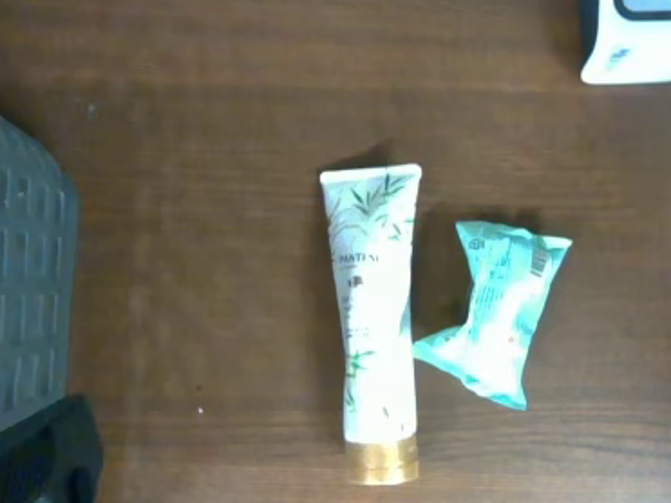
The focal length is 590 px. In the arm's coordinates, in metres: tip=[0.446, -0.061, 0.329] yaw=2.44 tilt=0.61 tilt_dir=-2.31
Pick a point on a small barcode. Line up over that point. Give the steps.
Small barcode: pixel (539, 252)
Going straight down, the gripper lands at: (382, 334)
Gap right in the picture ≈ 0.107 m
Gap up in the picture ≈ 0.055 m
Picture right, in the arm's axes = (cos(yaw), sin(yaw)) = (cos(2.44), sin(2.44)) = (-0.764, 0.645)
Picture up, in the arm's axes = (-sin(yaw), cos(yaw)) = (-0.645, -0.764)
Move = gap right × picture right + gap up × picture up = 0.107 × (-0.764, 0.645) + 0.055 × (-0.645, -0.764) = (-0.117, 0.027) m
Target = tip + move = (0.446, -0.061) + (-0.117, 0.027) = (0.329, -0.034) m
Distance to move = √((-0.117)² + 0.027²) = 0.120 m
Lined up before the move (within 0.02 m)? 0.120 ≥ 0.02, so no
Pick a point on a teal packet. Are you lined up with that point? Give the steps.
Teal packet: pixel (478, 350)
Going straight down, the gripper lands at: (382, 334)
Gap right in the picture ≈ 0.063 m
Gap up in the picture ≈ -0.010 m
Picture right, in the arm's axes = (cos(yaw), sin(yaw)) = (cos(2.44), sin(2.44)) = (-0.764, 0.645)
Picture up, in the arm's axes = (-sin(yaw), cos(yaw)) = (-0.645, -0.764)
Move = gap right × picture right + gap up × picture up = 0.063 × (-0.764, 0.645) + (-0.010) × (-0.645, -0.764) = (-0.042, 0.048) m
Target = tip + move = (0.446, -0.061) + (-0.042, 0.048) = (0.404, -0.013) m
Distance to move = √((-0.042)² + 0.048²) = 0.064 m
Lined up (within 0.02 m)? 0.064 ≥ 0.02, so no
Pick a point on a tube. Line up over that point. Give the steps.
Tube: pixel (369, 196)
Going straight down, the gripper lands at: (382, 334)
Gap right in the picture ≈ -0.009 m
Gap up in the picture ≈ 0.094 m
Picture right, in the arm's axes = (cos(yaw), sin(yaw)) = (cos(2.44), sin(2.44)) = (-0.764, 0.645)
Picture up, in the arm's axes = (-sin(yaw), cos(yaw)) = (-0.645, -0.764)
Move = gap right × picture right + gap up × picture up = -0.009 × (-0.764, 0.645) + 0.094 × (-0.645, -0.764) = (-0.054, -0.078) m
Target = tip + move = (0.446, -0.061) + (-0.054, -0.078) = (0.392, -0.139) m
Distance to move = √((-0.054)² + (-0.078)²) = 0.095 m
Lined up before the move (within 0.02 m)? 0.095 ≥ 0.02, so no
